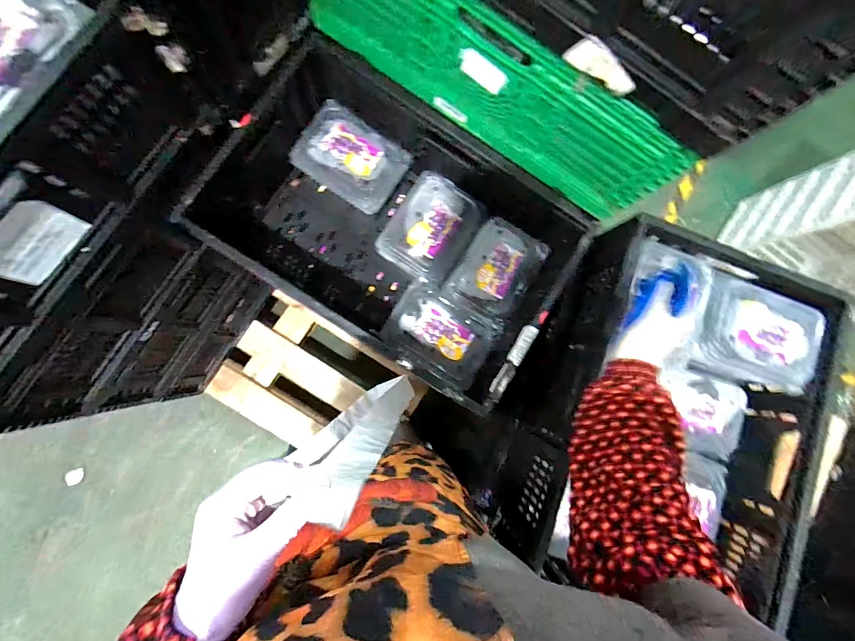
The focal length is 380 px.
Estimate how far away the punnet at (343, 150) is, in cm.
77.5
